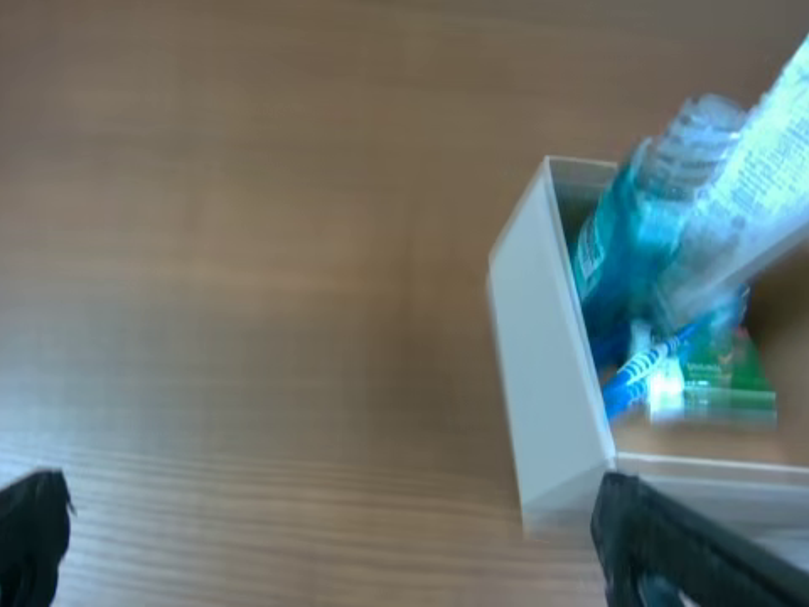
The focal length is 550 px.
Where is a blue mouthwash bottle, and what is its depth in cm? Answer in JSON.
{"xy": [624, 252], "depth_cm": 29.2}
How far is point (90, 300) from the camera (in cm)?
36.0
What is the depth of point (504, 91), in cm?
52.0
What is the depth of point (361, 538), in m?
0.301
